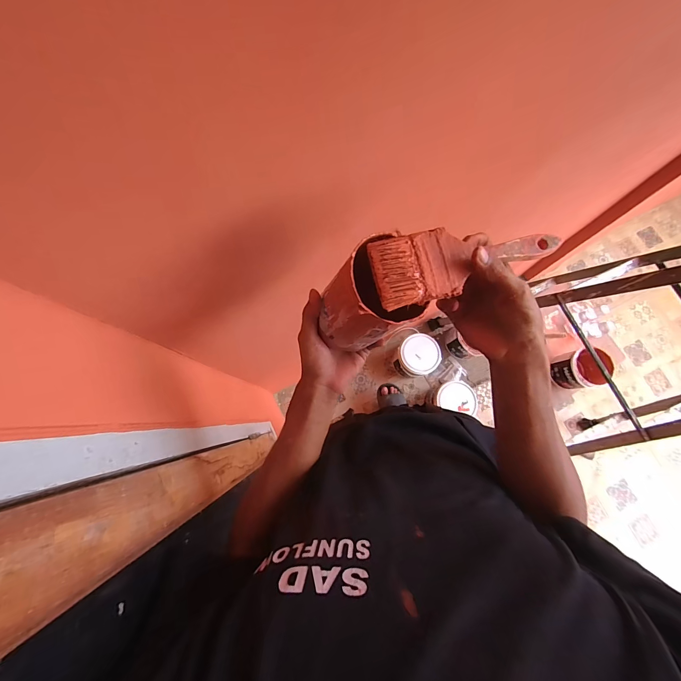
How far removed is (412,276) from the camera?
291 millimetres

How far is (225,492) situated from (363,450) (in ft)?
0.84

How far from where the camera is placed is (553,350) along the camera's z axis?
1.65 m

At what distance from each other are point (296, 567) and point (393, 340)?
139.5 centimetres

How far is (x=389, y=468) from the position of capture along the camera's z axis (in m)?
0.36

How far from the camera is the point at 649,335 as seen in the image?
1604mm

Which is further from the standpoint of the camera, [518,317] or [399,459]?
[399,459]

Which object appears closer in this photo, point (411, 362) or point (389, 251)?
point (389, 251)

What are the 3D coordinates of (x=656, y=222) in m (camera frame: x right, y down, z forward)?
(1.758, -0.656, 1.819)

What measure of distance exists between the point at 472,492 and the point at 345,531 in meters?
0.14

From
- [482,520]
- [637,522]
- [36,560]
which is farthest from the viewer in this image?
[637,522]

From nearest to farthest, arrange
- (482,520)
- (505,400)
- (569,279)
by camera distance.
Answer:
1. (482,520)
2. (505,400)
3. (569,279)

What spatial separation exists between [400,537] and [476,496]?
4.14 inches

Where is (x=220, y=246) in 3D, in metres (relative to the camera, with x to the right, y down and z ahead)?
(-0.243, -0.190, 0.662)

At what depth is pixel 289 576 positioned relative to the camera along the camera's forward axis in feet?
0.72

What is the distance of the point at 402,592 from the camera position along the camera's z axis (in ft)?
0.68

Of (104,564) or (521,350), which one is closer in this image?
(104,564)

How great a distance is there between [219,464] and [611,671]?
48.9 centimetres

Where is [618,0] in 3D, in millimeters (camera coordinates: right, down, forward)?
(688, -841, 808)

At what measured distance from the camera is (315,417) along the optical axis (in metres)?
0.40

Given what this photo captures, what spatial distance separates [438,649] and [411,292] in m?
0.24

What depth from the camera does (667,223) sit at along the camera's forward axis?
1796mm

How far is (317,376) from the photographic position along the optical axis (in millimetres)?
396
